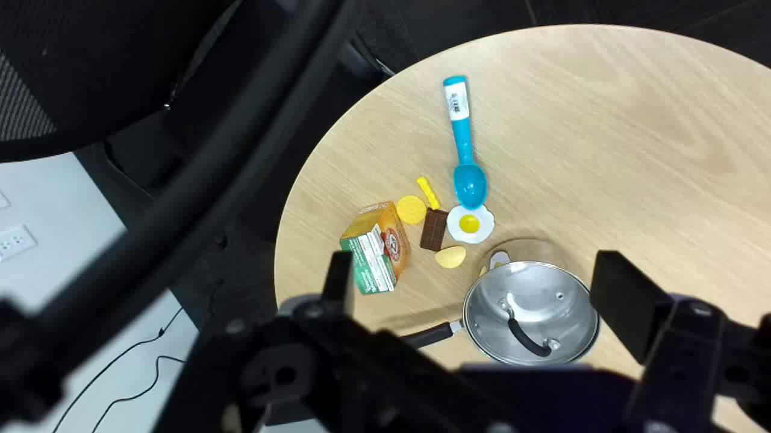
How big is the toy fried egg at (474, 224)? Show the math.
Actual size ≈ 6.9 cm
Edge pixels: (447, 224), (494, 224)
Size in the image = 494 − 447 = 47 px
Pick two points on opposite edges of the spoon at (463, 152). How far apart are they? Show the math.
Actual size ≈ 18.2 cm
Edge pixels: (449, 78), (475, 208)
Size in the image = √((475 − 449)² + (208 − 78)²) = 133 px
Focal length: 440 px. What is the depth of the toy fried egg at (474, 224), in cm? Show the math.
Distance from the camera = focal length × actual size / size in the image = 440 × 6.9 / 47 = 64.6 cm
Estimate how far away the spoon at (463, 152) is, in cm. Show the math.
Distance from the camera = focal length × actual size / size in the image = 440 × 18.2 / 133 = 60.2 cm
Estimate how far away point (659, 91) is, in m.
0.533
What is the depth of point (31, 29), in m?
0.645
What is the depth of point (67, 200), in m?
1.607
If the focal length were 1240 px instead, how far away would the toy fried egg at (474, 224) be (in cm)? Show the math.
Distance from the camera = focal length × actual size / size in the image = 1240 × 6.9 / 47 = 182.0 cm
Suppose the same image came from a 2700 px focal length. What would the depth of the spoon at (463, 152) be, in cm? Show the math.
Distance from the camera = focal length × actual size / size in the image = 2700 × 18.2 / 133 = 369.5 cm
